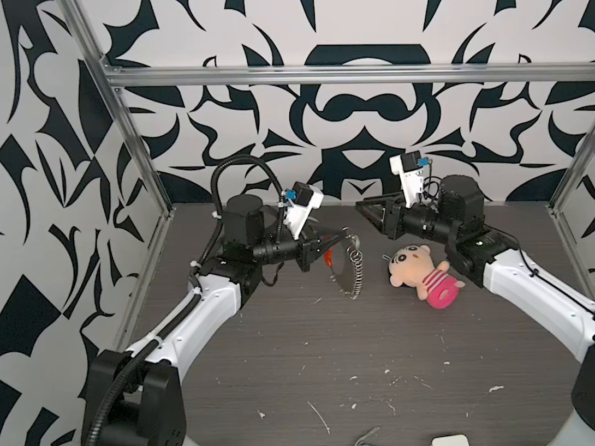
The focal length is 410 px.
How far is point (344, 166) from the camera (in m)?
1.18
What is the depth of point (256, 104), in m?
1.04
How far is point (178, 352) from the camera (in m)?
0.48
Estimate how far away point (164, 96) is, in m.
1.01
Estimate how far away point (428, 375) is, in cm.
92.2
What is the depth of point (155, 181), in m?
1.19
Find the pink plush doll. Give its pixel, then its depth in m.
(411, 265), 1.004 m
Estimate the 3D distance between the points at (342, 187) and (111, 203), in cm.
61.6
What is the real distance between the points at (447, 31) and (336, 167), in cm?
44.5
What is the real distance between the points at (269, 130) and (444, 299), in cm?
62.8
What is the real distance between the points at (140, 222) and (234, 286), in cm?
66.4
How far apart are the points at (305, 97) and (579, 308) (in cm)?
78.6
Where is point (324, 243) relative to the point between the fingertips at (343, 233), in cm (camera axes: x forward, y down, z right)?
-0.9, 1.9, -3.6
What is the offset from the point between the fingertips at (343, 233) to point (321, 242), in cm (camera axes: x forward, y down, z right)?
-0.5, 1.8, -4.2
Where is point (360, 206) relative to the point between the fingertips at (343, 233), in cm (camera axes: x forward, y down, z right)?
-1.7, -5.0, 3.1
